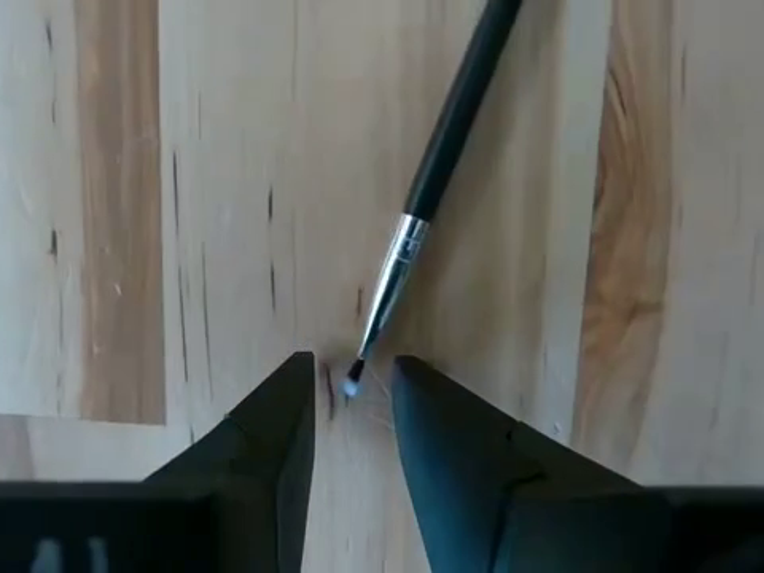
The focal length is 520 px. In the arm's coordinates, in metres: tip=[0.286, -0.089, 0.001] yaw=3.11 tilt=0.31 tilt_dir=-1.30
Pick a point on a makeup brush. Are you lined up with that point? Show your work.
Makeup brush: at (430, 167)
Where the gripper would land: (363, 381)
Offset right in the image ≈ 0.013 m
Offset up in the image ≈ 0.043 m
Image right, in the arm's axes = (cos(yaw), sin(yaw)) = (cos(3.11), sin(3.11)) = (-1.000, 0.032)
Image up, in the arm's axes = (-sin(yaw), cos(yaw)) = (-0.032, -1.000)
Move = offset right × image right + offset up × image up = 0.013 × (-1.000, 0.032) + 0.043 × (-0.032, -1.000) = (-0.014, -0.043) m
Goal = tip + move = (0.286, -0.089) + (-0.014, -0.043) = (0.272, -0.132) m
Length of the move = √((-0.014)² + (-0.043)²) = 0.045 m
Lined up (within 0.02 m)? 0.045 ≥ 0.02, so no
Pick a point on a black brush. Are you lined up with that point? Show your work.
Black brush: at (449, 118)
Where the gripper would land: (363, 381)
Offset right in the image ≈ 0.016 m
Offset up in the image ≈ 0.053 m
Image right, in the arm's axes = (cos(yaw), sin(yaw)) = (cos(3.11), sin(3.11)) = (-1.000, 0.032)
Image up, in the arm's axes = (-sin(yaw), cos(yaw)) = (-0.032, -1.000)
Move = offset right × image right + offset up × image up = 0.016 × (-1.000, 0.032) + 0.053 × (-0.032, -1.000) = (-0.018, -0.052) m
Goal = tip + move = (0.286, -0.089) + (-0.018, -0.052) = (0.268, -0.141) m
Length of the move = √((-0.018)² + (-0.052)²) = 0.055 m
Lined up (within 0.02 m)? 0.055 ≥ 0.02, so no
